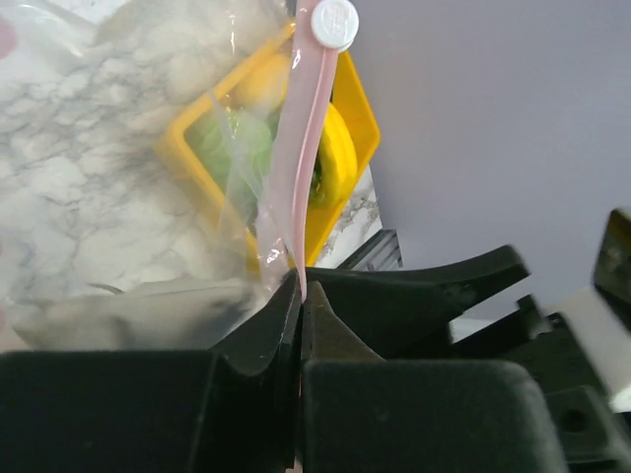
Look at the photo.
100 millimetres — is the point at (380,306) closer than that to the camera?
No
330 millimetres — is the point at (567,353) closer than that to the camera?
Yes
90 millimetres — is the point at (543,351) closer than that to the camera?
No
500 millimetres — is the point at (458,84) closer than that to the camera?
No
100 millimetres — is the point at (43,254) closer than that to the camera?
No
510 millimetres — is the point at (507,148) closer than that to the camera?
No
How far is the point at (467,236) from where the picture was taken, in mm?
783 millimetres
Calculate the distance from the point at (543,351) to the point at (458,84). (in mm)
636 millimetres
